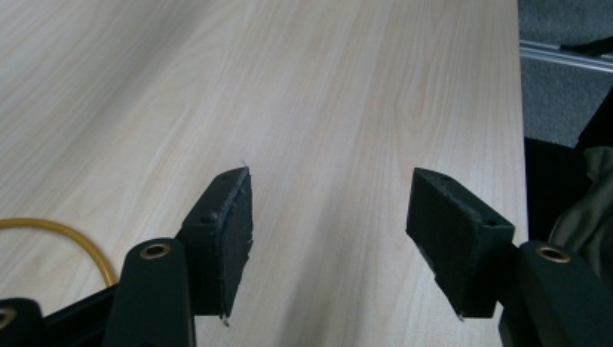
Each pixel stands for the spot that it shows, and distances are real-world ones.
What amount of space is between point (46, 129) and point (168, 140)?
0.09 m

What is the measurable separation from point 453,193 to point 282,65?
19.9 cm

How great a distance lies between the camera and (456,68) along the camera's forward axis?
248 millimetres

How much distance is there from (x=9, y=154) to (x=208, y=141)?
0.13 metres

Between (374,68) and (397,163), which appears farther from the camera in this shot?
(374,68)

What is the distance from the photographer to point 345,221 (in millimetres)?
188

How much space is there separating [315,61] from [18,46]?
25.1 cm

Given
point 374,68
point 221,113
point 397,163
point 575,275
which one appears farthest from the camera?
point 374,68

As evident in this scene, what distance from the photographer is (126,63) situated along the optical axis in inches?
10.06

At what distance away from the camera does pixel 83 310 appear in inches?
2.42

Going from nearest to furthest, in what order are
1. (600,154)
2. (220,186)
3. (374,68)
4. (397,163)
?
(220,186) < (397,163) < (374,68) < (600,154)

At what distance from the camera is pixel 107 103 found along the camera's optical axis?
234 mm

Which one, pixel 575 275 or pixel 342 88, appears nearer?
pixel 575 275

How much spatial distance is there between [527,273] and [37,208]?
0.24 meters

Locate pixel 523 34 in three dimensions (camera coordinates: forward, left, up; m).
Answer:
(1.263, -0.852, 0.546)

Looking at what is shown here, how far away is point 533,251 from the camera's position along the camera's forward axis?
0.07 metres

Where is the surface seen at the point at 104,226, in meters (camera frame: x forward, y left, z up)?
(0.187, 0.118, -0.031)

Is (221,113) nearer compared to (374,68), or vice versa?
(221,113)

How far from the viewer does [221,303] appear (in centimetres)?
7.5

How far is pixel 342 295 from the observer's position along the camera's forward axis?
167 mm

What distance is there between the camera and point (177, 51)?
10.30 inches

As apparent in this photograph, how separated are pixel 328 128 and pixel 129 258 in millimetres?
171

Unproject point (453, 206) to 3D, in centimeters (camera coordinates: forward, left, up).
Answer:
(8.0, -3.6, -0.8)
